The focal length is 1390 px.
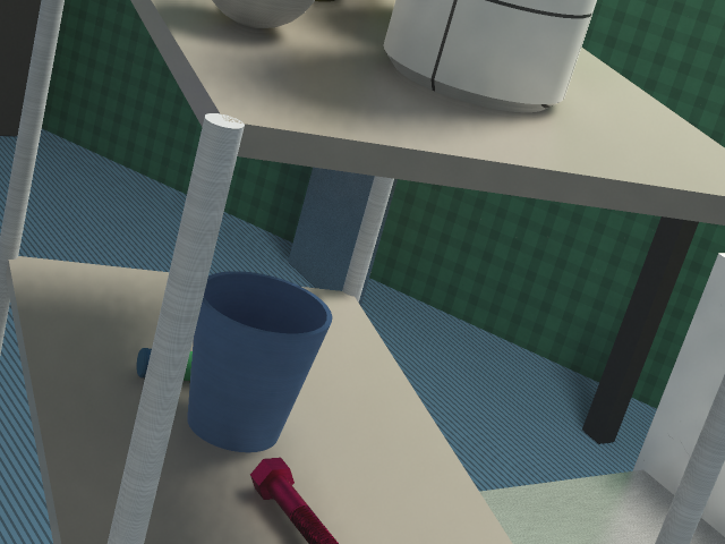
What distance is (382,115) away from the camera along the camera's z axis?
523 millimetres

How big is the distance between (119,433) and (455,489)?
7.53 inches

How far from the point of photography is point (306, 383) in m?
0.857

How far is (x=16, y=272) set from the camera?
891mm

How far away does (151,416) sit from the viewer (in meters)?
0.504

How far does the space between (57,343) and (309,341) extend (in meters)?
0.173

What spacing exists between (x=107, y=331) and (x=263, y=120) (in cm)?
40.1

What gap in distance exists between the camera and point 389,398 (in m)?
0.868

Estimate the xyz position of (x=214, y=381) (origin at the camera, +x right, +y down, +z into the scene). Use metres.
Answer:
(-0.079, 0.058, 0.744)

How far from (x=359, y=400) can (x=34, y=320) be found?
20.3 centimetres

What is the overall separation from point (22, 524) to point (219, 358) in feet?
5.414

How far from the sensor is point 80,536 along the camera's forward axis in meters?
0.656

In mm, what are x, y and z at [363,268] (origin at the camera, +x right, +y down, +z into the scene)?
(0, -3, 989)

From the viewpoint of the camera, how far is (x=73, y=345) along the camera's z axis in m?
0.823

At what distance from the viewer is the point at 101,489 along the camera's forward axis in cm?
69.6

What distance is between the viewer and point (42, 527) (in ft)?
7.473

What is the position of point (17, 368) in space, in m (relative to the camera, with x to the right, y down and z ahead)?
(-0.677, 0.190, 2.720)
